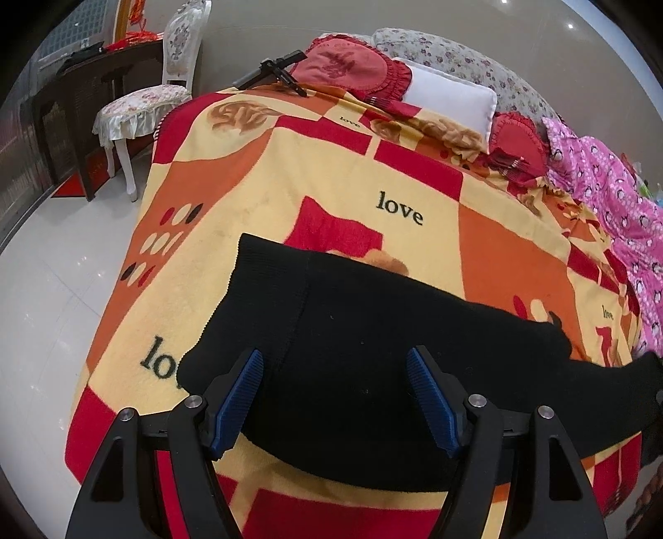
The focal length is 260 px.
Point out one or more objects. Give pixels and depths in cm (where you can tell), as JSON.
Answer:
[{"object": "white chair", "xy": [149, 100], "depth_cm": 64.2}, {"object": "dark desk", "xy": [83, 91]}, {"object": "tripod", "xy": [278, 75], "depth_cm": 51.2}]

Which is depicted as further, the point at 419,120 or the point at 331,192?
the point at 419,120

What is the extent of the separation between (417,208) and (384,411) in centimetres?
23.0

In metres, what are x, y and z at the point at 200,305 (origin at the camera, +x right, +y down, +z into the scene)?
(-0.093, 0.013, 0.166)

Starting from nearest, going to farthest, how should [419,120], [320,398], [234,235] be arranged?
[320,398] < [234,235] < [419,120]

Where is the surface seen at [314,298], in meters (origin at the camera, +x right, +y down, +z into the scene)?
(-0.012, 0.007, 0.157)

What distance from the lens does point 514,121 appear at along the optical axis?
58.6cm

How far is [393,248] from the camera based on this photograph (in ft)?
0.831

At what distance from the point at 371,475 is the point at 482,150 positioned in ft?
2.686

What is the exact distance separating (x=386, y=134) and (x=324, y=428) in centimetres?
70.6

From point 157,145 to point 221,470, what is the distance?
59.5cm

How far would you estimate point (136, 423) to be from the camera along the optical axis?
2.37 inches

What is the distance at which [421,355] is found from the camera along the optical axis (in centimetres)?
11.3

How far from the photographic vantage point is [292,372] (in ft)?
0.441

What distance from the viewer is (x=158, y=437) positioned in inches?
2.38

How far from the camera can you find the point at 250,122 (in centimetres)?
37.0

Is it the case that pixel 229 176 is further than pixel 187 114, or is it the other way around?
pixel 187 114

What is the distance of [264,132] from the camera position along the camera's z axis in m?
0.289
